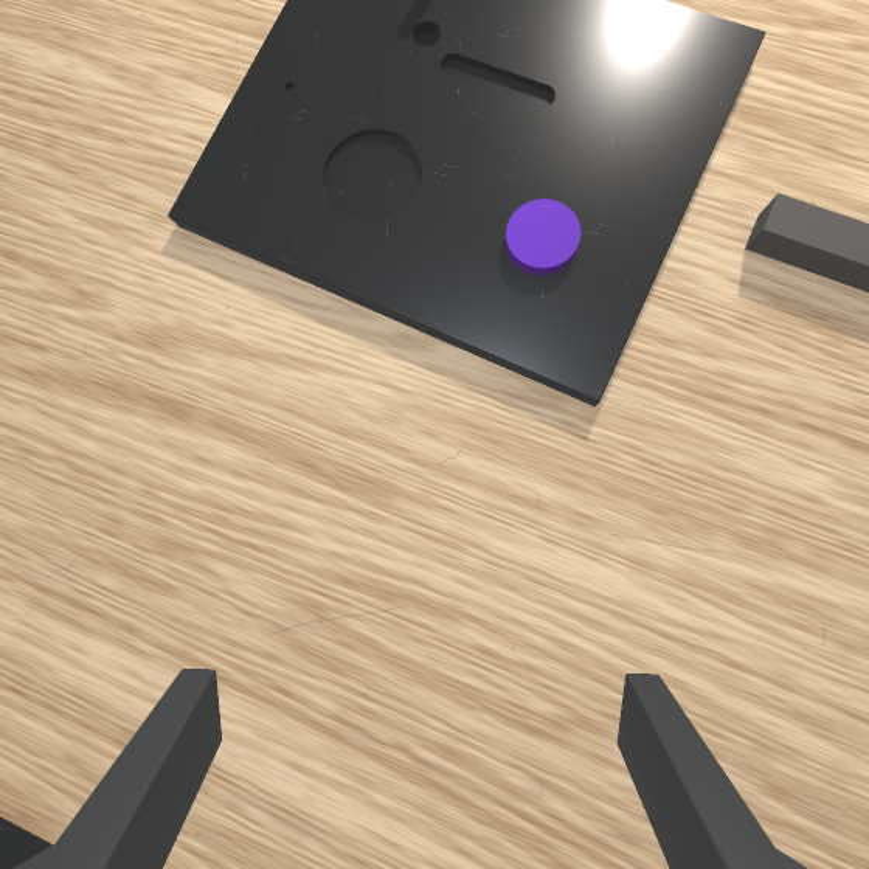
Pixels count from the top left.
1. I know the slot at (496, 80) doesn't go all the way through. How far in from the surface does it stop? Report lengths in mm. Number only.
4
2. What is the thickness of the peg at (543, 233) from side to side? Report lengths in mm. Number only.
31
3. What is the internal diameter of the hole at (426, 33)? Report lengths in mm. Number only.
14
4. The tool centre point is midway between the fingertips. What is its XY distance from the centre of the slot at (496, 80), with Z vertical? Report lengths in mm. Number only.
246
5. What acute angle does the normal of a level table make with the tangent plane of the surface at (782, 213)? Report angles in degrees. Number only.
90
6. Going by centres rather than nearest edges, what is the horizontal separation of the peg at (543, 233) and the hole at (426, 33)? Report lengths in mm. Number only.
119
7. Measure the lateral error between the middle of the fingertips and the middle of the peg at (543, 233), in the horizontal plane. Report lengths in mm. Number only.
169
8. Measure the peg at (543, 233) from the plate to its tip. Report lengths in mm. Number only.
7
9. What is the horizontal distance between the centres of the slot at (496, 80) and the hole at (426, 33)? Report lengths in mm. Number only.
42
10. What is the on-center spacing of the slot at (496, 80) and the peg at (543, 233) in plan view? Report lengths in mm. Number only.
82
